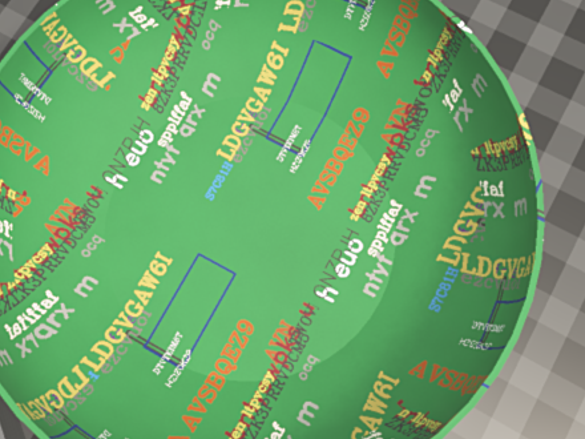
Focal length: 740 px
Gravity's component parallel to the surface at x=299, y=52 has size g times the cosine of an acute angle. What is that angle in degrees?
51
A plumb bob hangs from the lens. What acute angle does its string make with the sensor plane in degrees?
76
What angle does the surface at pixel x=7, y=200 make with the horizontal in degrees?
59
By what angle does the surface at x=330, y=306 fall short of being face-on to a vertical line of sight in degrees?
0
